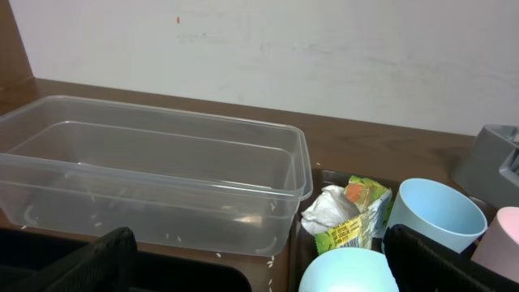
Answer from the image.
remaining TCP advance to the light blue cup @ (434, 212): 150 mm.
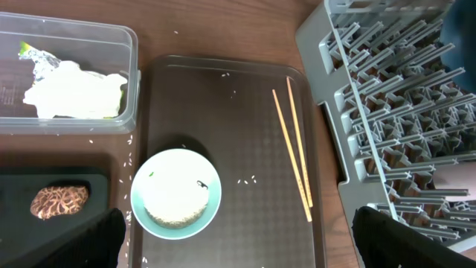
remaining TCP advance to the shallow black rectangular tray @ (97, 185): 204 mm.
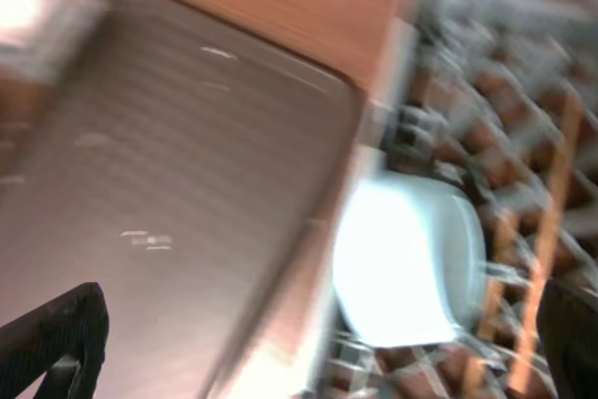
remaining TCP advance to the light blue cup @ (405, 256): 128 mm.
